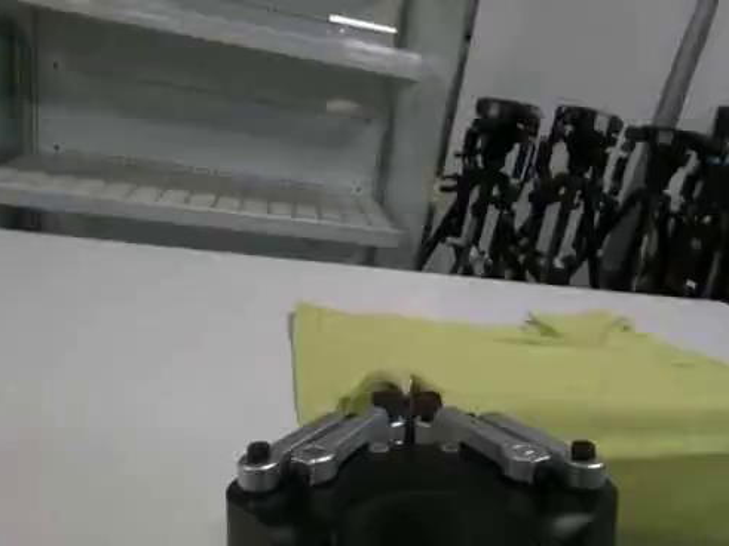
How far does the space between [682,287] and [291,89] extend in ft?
3.93

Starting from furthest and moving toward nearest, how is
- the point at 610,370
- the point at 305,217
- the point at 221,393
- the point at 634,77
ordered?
the point at 634,77, the point at 305,217, the point at 610,370, the point at 221,393

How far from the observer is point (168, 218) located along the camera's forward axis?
1017 millimetres

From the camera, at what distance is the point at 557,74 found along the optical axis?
5.481ft

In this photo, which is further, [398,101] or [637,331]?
[398,101]

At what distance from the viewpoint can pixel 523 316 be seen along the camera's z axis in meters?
0.59

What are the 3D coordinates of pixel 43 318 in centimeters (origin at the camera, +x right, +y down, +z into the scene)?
(-26.6, 3.8, 40.9)

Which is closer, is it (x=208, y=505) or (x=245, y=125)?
(x=208, y=505)

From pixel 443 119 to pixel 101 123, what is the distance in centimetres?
89.7

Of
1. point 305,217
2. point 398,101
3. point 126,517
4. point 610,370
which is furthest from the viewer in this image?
point 398,101

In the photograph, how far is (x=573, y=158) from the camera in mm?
1331

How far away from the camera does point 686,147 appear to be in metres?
1.32

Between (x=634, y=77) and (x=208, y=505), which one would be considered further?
(x=634, y=77)

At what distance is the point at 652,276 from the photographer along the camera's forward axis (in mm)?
1448

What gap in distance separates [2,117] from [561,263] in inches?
60.33

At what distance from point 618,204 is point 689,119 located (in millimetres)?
655

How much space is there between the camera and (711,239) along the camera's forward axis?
1.44 m

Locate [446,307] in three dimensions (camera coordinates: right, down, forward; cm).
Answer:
(9.6, 4.1, 57.6)

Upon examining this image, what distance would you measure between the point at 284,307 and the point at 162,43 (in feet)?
3.45

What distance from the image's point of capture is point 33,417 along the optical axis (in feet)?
0.98

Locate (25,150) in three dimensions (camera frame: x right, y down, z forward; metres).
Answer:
(-0.847, -0.306, 1.240)

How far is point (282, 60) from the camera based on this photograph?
1.31 meters

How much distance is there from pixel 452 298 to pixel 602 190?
107.8cm
